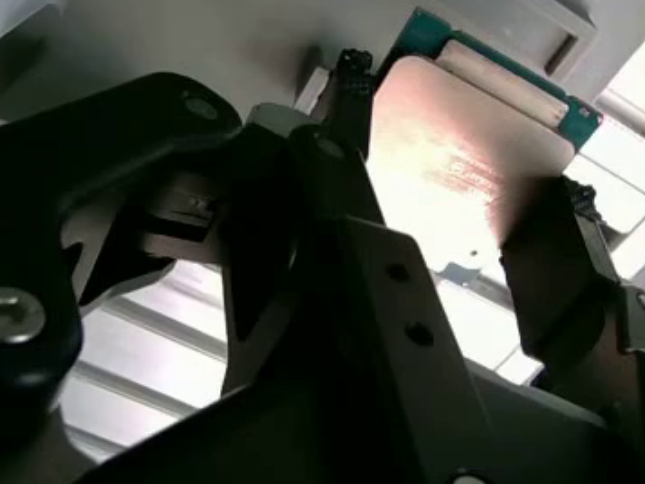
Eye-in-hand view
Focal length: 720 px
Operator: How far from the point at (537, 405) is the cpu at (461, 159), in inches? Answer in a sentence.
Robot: Taking depth into account, the cpu at (461, 159) and the point at (537, 405) are 2.6 inches apart.
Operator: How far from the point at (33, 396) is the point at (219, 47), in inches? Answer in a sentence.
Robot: Taking depth into account, the point at (219, 47) and the point at (33, 396) are 6.1 inches apart.
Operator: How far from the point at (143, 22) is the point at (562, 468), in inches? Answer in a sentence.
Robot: Taking depth into account, the point at (562, 468) and the point at (143, 22) are 6.7 inches apart.
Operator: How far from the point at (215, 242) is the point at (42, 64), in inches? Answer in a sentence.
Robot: Taking depth into account, the point at (42, 64) and the point at (215, 242) are 5.2 inches apart.
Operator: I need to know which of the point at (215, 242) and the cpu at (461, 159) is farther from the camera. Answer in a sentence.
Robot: Between the point at (215, 242) and the cpu at (461, 159), the greater distance from the camera belongs to the cpu at (461, 159).
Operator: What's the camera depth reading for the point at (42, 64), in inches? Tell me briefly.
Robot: The point at (42, 64) is at a depth of 8.4 inches.
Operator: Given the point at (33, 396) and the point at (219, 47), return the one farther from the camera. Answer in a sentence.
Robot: Of the two, the point at (33, 396) and the point at (219, 47), the farther is the point at (219, 47).
